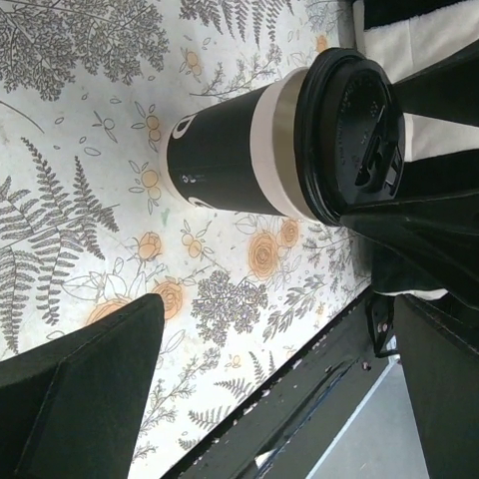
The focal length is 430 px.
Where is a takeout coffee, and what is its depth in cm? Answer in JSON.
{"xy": [231, 160], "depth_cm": 23.7}
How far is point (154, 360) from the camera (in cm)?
13.8
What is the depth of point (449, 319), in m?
0.114
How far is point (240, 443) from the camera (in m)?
0.358
